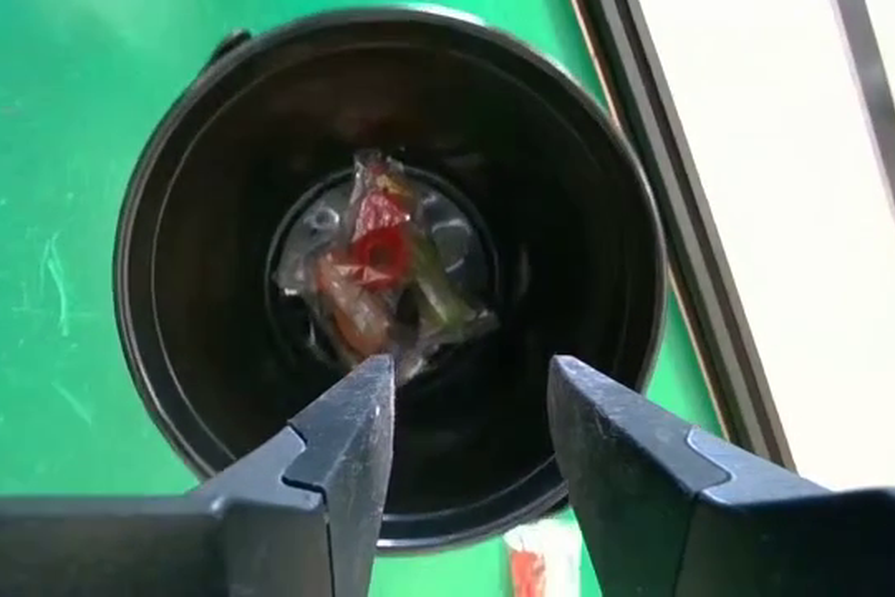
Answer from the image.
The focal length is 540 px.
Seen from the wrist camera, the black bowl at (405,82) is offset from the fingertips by 2.0 cm left.
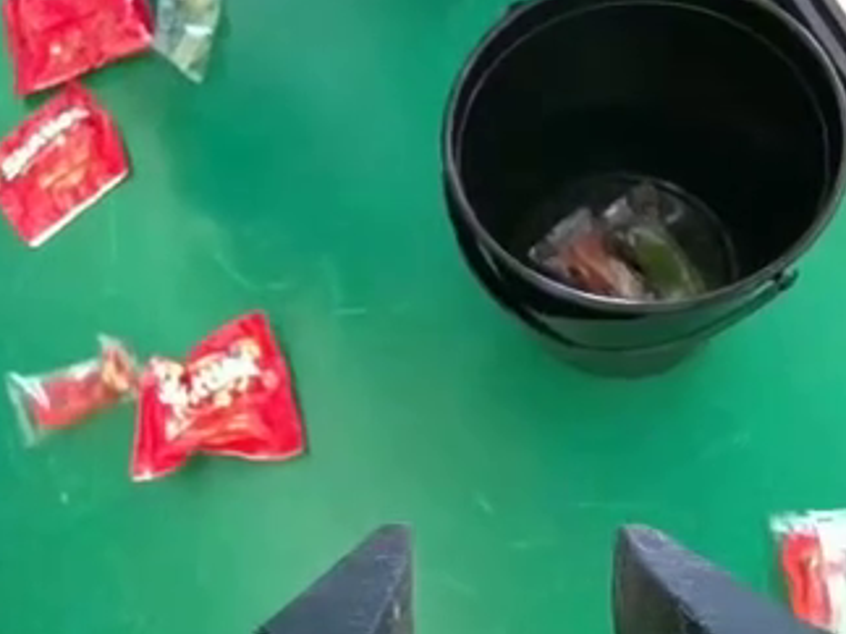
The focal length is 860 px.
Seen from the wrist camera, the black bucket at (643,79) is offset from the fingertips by 7.1 cm right.
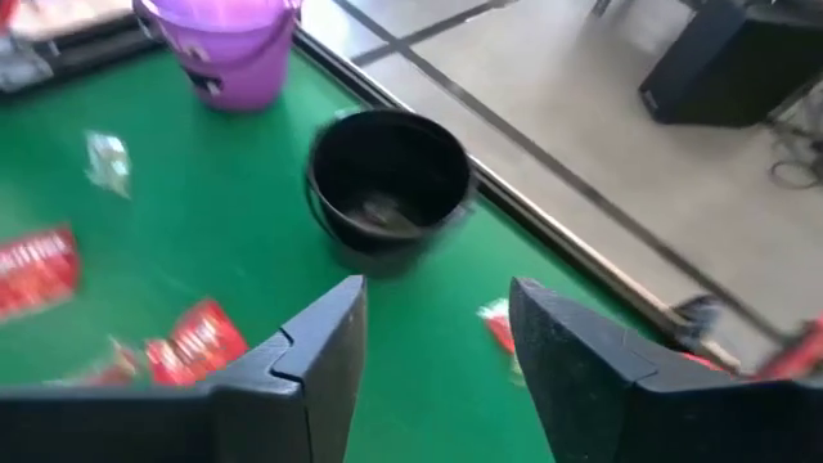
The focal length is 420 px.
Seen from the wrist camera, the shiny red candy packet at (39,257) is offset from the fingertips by 34.3 cm left.
